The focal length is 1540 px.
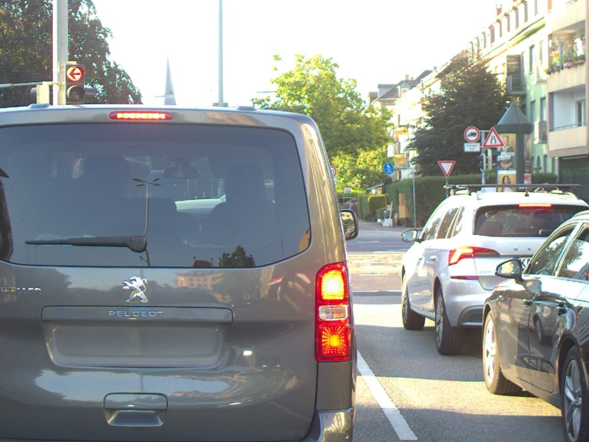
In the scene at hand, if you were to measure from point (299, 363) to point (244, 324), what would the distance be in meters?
0.28

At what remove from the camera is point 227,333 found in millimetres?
6291

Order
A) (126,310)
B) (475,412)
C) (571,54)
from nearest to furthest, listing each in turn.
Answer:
1. (126,310)
2. (475,412)
3. (571,54)

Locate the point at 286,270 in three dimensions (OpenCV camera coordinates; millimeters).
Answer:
(-31, 199, 6321)

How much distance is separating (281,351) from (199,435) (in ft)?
1.56

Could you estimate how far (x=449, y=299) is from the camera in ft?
49.0

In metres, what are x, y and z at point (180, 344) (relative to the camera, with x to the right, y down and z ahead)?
(-0.46, 0.50, 6.29)

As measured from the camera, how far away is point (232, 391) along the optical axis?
20.6ft

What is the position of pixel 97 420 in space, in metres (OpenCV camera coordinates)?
(-0.80, 0.81, 6.27)

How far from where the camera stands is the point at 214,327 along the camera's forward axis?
20.5ft

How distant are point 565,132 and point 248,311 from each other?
2729 inches

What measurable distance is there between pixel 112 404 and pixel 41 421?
0.30 metres

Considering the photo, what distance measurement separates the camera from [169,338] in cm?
630

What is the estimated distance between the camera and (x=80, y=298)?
621cm

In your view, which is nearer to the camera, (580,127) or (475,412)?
(475,412)

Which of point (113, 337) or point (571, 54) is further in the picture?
point (571, 54)

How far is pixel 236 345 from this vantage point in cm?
626

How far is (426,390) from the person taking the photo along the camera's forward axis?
12.1 meters

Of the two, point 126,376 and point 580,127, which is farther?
point 580,127

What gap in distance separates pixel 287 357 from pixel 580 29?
68.8 m

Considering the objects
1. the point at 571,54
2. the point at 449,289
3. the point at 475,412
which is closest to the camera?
the point at 475,412

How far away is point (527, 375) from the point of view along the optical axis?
10578 millimetres

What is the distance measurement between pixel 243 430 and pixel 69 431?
2.33 ft
